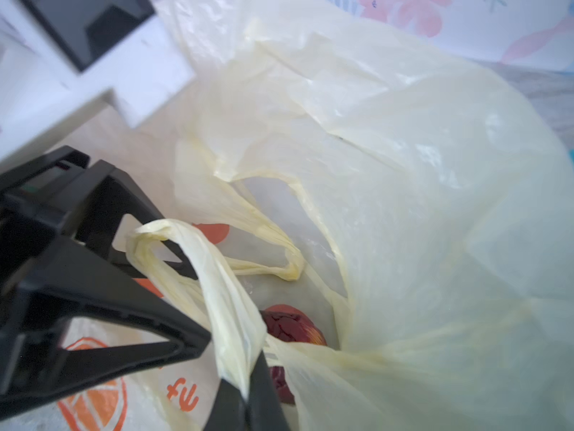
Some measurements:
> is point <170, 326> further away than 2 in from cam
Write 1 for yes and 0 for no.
1
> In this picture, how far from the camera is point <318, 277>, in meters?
0.237 m.
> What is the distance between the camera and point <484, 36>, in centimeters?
42.0 cm.
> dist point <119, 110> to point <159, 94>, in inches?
0.5 in.
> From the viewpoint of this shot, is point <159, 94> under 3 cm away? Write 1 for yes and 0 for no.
0
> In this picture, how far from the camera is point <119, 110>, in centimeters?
7.1 cm.
